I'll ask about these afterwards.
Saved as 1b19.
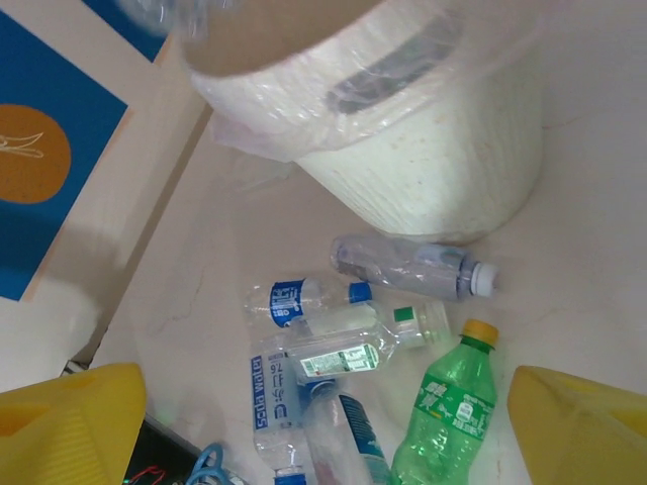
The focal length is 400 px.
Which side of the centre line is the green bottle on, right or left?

right

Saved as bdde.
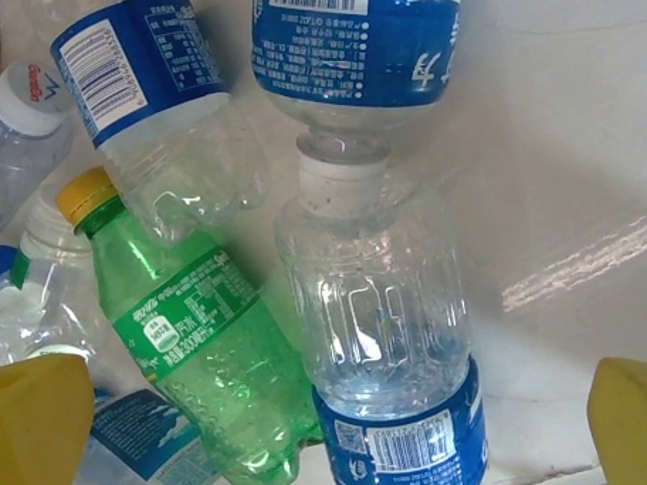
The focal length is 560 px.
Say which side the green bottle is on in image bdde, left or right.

left

